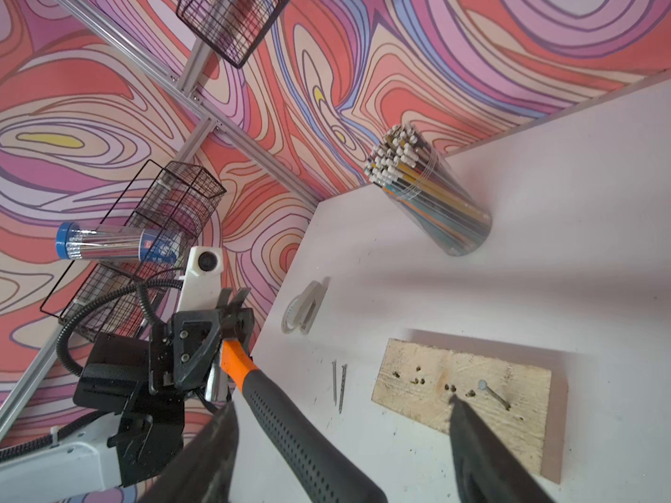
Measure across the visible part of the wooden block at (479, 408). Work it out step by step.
Real size ≈ 19.8 cm
Edges: (374, 387), (546, 422)
Apparent size = sqrt((546 - 374)^2 + (422 - 387)^2) = 176 px
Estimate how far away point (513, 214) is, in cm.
44.3
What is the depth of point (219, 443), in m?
0.072
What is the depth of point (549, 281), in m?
0.361
